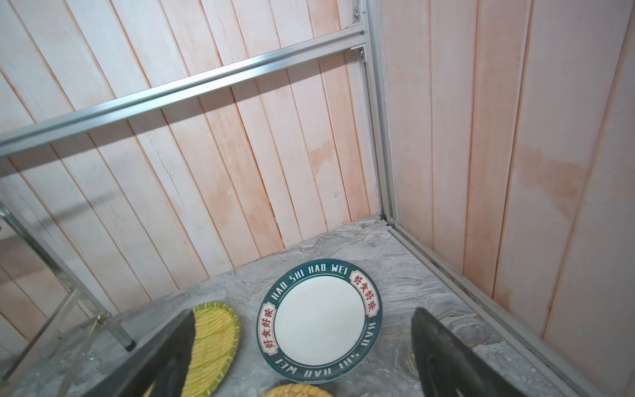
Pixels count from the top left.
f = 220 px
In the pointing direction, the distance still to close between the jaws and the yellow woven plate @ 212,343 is 0.172 metres.
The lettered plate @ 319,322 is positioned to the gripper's right.
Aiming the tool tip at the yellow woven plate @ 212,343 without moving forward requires 0.160 metres left and 0.294 metres down.
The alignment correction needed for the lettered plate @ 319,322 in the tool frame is 0.023 metres right and 0.253 metres down.
